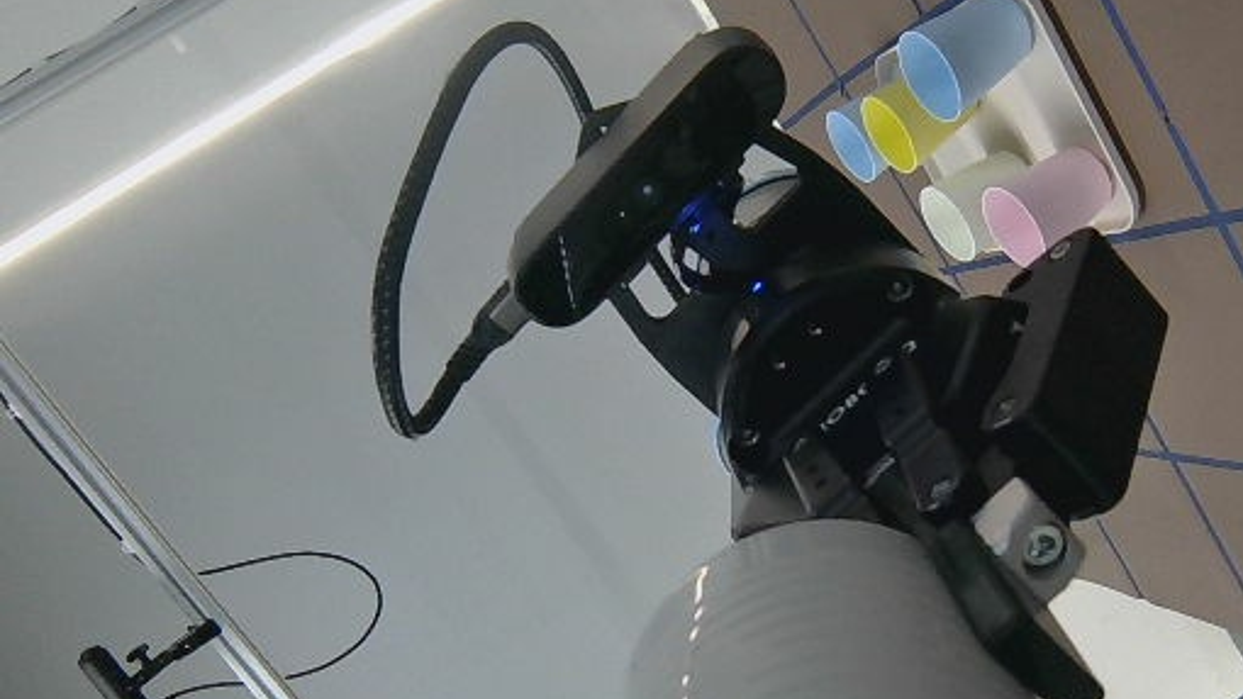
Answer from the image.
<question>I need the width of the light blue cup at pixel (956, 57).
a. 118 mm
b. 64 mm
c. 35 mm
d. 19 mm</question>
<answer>b. 64 mm</answer>
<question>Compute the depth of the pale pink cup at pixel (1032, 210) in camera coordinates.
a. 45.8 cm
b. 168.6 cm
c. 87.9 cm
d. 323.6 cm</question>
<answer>c. 87.9 cm</answer>
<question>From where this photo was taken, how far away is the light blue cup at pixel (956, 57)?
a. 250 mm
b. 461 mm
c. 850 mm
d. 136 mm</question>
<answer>c. 850 mm</answer>
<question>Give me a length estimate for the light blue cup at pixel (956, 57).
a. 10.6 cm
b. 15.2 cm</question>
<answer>a. 10.6 cm</answer>
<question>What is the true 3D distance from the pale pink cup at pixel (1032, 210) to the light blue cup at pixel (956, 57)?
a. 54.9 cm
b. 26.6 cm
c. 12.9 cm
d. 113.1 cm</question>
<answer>c. 12.9 cm</answer>
